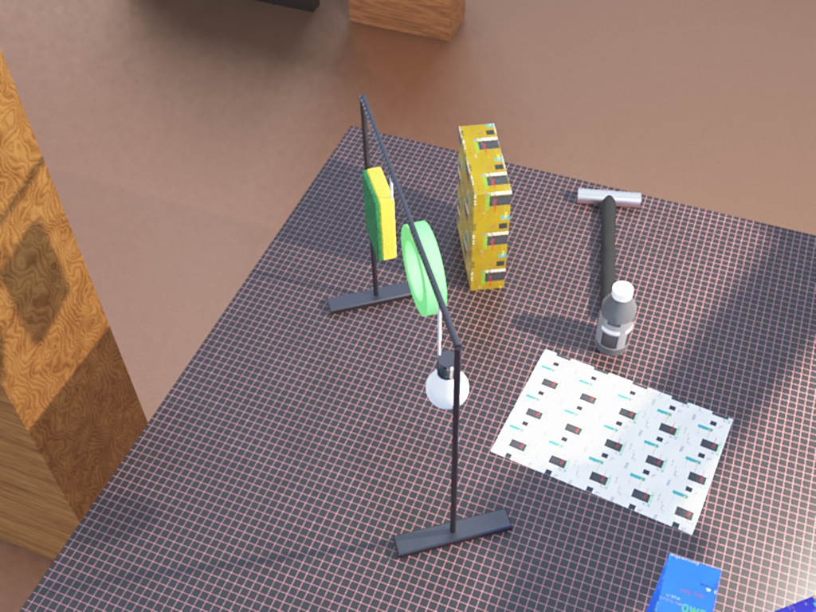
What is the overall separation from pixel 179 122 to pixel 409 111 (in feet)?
2.433

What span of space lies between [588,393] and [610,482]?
156 millimetres

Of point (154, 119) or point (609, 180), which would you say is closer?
point (609, 180)

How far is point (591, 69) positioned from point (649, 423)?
2086 mm

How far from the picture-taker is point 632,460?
1.381 metres

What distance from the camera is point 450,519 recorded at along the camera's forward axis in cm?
127.3

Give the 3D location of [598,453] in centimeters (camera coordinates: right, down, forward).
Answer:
(27.5, 21.2, 139.0)

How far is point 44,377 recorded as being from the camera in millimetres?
1626

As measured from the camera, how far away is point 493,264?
1.561 meters

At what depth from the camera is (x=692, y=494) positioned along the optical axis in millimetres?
1343

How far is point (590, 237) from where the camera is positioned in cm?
168.0

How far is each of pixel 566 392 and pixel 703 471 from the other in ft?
0.746

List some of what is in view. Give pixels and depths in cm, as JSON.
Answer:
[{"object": "hammer", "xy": [608, 229], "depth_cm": 165.6}, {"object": "bulb", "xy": [445, 382], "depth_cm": 112.9}]

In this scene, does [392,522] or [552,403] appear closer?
[392,522]

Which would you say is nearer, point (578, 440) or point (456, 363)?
point (456, 363)

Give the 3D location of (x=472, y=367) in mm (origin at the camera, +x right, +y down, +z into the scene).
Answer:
(100, 96, 1497)

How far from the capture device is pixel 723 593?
124.7 cm

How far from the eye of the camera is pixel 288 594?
1.259 m
